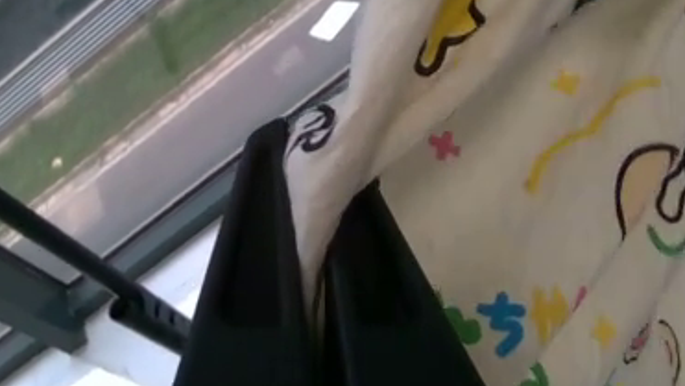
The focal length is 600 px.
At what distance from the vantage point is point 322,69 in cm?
148.1

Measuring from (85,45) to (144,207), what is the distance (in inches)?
19.01

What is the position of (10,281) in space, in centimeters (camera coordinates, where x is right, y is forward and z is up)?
(-79.1, 133.2, -21.5)

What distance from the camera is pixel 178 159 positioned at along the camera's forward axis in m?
1.441

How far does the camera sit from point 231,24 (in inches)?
50.44

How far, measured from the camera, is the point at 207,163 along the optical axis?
4.899 ft

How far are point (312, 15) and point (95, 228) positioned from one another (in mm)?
752

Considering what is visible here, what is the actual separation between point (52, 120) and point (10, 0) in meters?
0.278

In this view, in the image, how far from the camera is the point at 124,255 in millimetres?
1524

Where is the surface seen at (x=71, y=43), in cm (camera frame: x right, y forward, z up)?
(-54.7, 112.4, 30.1)

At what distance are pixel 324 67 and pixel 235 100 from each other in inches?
9.34

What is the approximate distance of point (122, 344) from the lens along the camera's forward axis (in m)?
1.463

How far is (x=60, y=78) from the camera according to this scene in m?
1.154

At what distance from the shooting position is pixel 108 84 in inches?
47.96

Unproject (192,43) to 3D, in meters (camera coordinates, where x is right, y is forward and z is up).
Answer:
(-0.328, 1.262, 0.326)

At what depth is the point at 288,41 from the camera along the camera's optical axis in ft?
4.538
